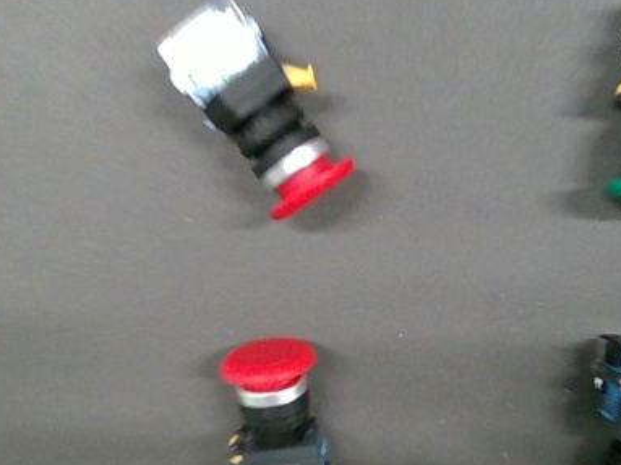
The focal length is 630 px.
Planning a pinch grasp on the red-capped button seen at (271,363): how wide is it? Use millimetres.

~38 millimetres.

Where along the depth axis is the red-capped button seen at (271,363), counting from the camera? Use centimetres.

~25.0 centimetres.

